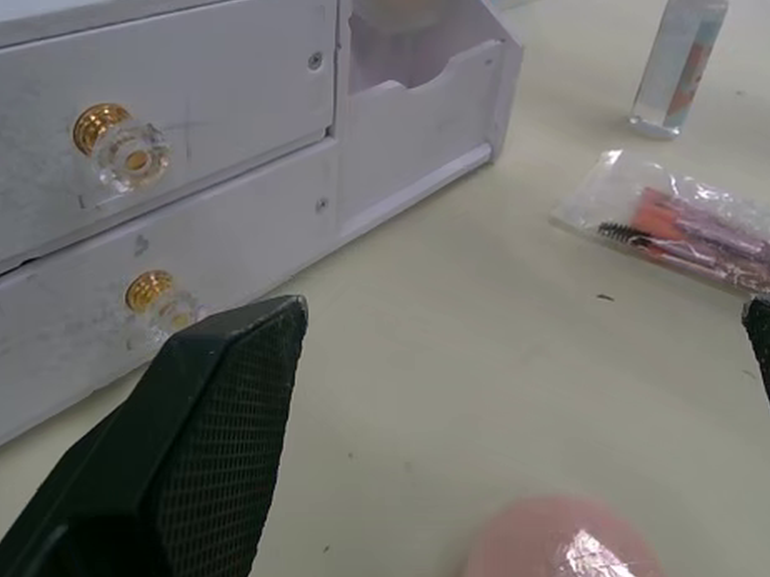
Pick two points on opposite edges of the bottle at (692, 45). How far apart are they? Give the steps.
Real size ≈ 3.0 cm
Edges: (659, 33), (711, 53)
Size in pixels = √((711 − 659)² + (53 − 33)²) = 56 px
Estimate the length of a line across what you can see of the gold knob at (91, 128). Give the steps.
Real size ≈ 1.3 cm
Edges: (76, 143), (118, 105)
Size in pixels = √((118 − 76)² + (143 − 105)²) = 57 px
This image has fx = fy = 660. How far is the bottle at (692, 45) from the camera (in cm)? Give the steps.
Depth = focal length × real size ÷ size in pixels = 660 × 3.0 ÷ 56 = 35.4 cm
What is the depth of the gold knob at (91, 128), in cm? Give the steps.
Depth = focal length × real size ÷ size in pixels = 660 × 1.3 ÷ 57 = 15.1 cm
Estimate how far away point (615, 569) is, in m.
0.17
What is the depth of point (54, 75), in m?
0.14
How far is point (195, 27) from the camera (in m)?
0.16
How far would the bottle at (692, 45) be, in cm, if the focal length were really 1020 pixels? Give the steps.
Depth = focal length × real size ÷ size in pixels = 1020 × 3.0 ÷ 56 = 54.6 cm
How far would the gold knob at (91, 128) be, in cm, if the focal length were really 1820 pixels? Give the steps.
Depth = focal length × real size ÷ size in pixels = 1820 × 1.3 ÷ 57 = 41.5 cm
